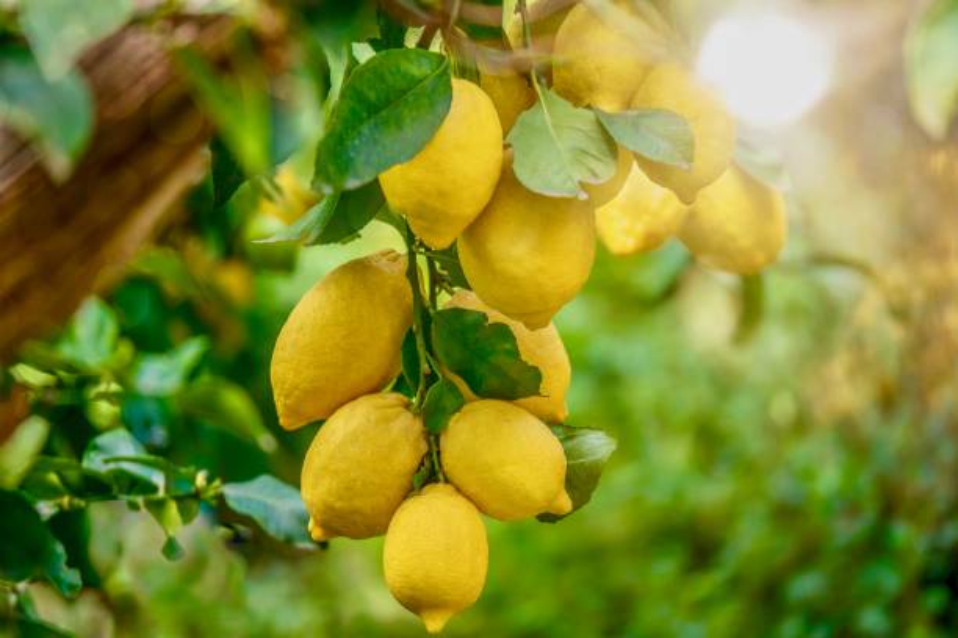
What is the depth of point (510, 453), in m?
1.255
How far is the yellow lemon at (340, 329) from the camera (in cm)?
128.4
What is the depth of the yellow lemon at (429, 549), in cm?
123.4
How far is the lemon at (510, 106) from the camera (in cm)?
128.4
